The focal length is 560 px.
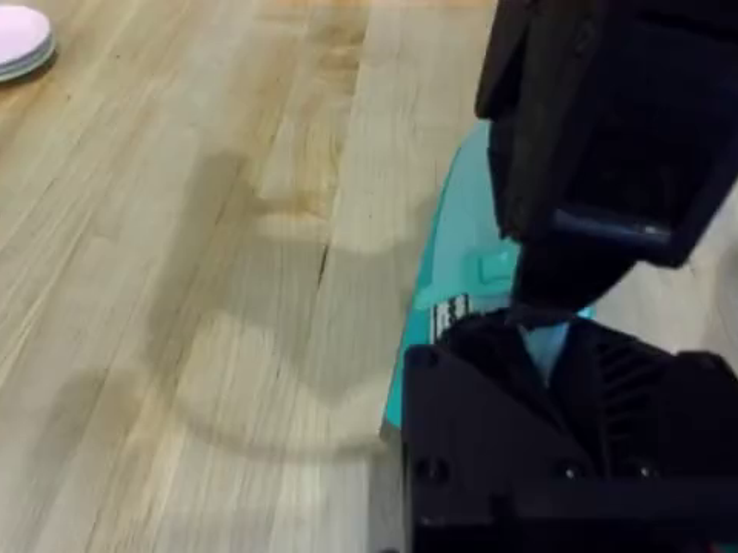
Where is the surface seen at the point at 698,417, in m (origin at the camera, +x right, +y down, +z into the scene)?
(0.083, 0.035, 0.137)

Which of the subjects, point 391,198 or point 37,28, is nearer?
point 391,198

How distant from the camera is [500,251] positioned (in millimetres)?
202

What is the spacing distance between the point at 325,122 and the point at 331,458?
23.1 cm

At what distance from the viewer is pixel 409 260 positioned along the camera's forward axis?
12.42 inches

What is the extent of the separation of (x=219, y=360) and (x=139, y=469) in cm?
5.9

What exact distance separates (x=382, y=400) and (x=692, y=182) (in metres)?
0.19

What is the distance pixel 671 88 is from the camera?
0.09 m

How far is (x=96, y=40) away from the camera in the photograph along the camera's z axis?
435 mm

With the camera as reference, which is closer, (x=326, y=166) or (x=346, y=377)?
(x=346, y=377)

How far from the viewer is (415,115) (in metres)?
0.39

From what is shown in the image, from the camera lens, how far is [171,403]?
264mm

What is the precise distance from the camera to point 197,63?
42.1cm

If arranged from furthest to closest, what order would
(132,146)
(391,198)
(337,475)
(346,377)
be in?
(132,146) → (391,198) → (346,377) → (337,475)

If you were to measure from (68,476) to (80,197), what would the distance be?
168 mm

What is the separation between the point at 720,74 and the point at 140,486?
0.817 feet

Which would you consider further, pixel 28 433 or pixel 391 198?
pixel 391 198

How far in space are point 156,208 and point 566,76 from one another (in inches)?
11.24

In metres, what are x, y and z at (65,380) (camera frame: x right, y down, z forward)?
(-0.143, 0.049, 0.271)

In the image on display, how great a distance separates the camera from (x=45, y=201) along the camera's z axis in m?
0.34

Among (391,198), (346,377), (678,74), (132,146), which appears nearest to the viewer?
(678,74)

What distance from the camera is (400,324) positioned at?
0.29 metres

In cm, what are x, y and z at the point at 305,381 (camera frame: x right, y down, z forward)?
(-3.1, 5.1, 27.1)
